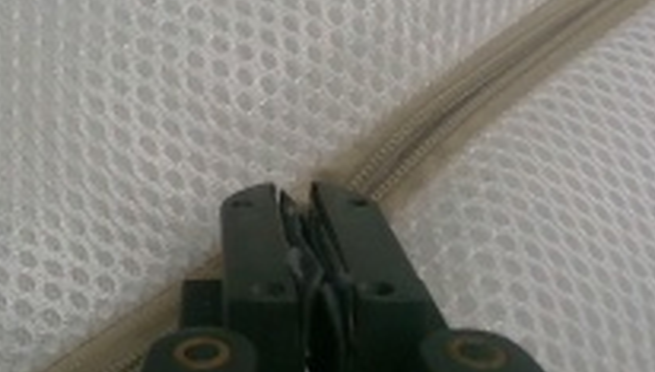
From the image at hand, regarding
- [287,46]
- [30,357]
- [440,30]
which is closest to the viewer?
[30,357]

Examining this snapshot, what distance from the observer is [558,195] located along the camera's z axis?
12.9 cm

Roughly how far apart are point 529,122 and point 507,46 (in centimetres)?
1.6

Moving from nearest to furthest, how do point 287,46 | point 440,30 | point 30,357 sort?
point 30,357, point 287,46, point 440,30

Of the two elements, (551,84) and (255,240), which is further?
(551,84)

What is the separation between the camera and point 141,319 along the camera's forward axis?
0.088m

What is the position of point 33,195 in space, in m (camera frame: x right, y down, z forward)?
(-0.039, 0.001, 0.088)

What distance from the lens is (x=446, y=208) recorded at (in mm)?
104

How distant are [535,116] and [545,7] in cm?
2.4

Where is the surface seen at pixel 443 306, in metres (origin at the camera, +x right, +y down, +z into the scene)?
(0.016, 0.017, 0.098)

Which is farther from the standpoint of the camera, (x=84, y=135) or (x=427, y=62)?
(x=427, y=62)

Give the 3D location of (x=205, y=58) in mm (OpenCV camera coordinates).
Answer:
(-18, -19, 101)

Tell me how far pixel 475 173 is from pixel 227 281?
0.048m

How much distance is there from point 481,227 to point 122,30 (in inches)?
2.47

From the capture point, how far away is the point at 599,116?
0.456ft

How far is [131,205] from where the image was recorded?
92 millimetres

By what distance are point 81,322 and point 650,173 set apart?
109 mm

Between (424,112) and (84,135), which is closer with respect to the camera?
(84,135)

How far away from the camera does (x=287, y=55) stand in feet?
0.347

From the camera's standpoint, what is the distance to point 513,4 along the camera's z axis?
0.141 m

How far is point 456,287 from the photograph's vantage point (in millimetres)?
100

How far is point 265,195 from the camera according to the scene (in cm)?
9.3

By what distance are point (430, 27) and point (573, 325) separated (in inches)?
2.25
